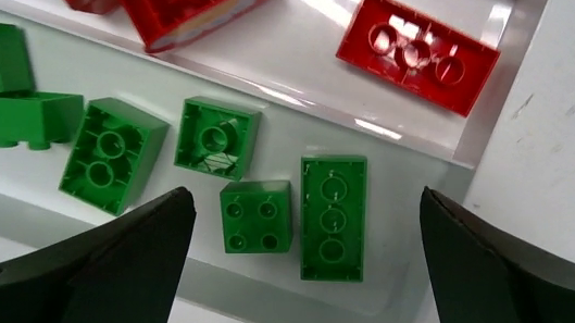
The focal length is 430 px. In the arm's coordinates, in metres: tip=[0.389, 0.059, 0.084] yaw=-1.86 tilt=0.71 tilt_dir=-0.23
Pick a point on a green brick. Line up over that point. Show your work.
Green brick: pixel (335, 179)
Where the gripper would land: (316, 163)
Offset right in the image ≈ 0.009 m
Offset up in the image ≈ -0.009 m
Image right, in the arm's axes = (cos(yaw), sin(yaw)) = (cos(-1.86), sin(-1.86)) = (-0.285, -0.958)
Image up, in the arm's axes = (-sin(yaw), cos(yaw)) = (0.958, -0.285)
Move = offset right * image right + offset up * image up = 0.009 * (-0.285, -0.958) + (-0.009) * (0.958, -0.285) = (-0.011, -0.006) m
New position = tip + move = (0.389, 0.059) + (-0.011, -0.006) = (0.378, 0.053) m
Length of the move = sqrt((-0.011)^2 + (-0.006)^2) = 0.013 m
Already lined up (within 0.02 m)? 0.013 < 0.02, so yes
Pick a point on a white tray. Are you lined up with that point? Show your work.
White tray: pixel (274, 54)
Where the gripper would land: (316, 163)
Offset right in the image ≈ -0.021 m
Offset up in the image ≈ 0.051 m
Image right, in the arm's axes = (cos(yaw), sin(yaw)) = (cos(-1.86), sin(-1.86)) = (-0.285, -0.958)
Image up, in the arm's axes = (-sin(yaw), cos(yaw)) = (0.958, -0.285)
Move = offset right * image right + offset up * image up = -0.021 * (-0.285, -0.958) + 0.051 * (0.958, -0.285) = (0.055, 0.006) m
New position = tip + move = (0.389, 0.059) + (0.055, 0.006) = (0.444, 0.065) m
Length of the move = sqrt(0.055^2 + 0.006^2) = 0.055 m
Lined up (within 0.02 m)? 0.055 >= 0.02, so no
